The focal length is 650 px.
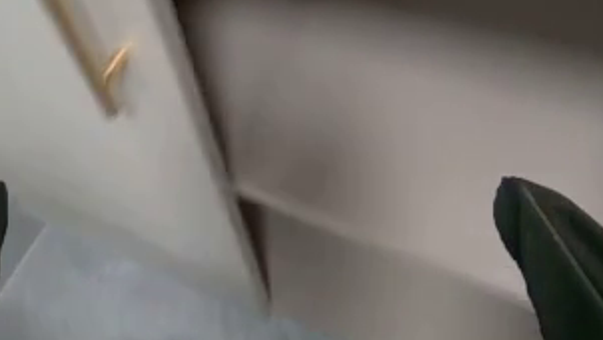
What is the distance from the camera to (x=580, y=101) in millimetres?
590

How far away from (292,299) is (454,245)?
0.997 feet

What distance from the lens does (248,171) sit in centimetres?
58.0

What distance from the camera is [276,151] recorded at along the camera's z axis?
1.928 feet

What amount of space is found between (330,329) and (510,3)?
385 mm

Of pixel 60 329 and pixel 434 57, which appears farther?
pixel 60 329

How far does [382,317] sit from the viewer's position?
757mm

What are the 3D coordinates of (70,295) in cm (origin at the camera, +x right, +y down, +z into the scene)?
(-35.0, 19.0, 95.7)

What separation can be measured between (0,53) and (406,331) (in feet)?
1.704

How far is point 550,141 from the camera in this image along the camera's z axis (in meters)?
0.570

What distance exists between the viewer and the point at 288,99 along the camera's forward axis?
2.015ft

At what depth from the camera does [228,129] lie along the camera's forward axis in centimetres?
59.9

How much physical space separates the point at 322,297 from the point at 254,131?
10.50 inches

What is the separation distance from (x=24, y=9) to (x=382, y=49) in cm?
35.8

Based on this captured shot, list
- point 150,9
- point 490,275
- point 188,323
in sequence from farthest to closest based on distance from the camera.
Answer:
point 188,323 → point 490,275 → point 150,9

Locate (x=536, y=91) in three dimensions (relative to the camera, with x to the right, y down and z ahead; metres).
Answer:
(0.198, -0.066, 0.600)

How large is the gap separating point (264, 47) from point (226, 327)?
1.430 ft

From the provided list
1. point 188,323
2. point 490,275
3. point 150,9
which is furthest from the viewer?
point 188,323

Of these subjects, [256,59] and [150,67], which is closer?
[150,67]

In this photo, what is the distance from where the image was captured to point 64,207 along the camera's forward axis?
75.0 centimetres

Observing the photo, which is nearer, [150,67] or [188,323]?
[150,67]

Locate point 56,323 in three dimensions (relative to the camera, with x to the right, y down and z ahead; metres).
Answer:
(-0.367, 0.231, 0.941)

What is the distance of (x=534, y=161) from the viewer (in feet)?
1.837
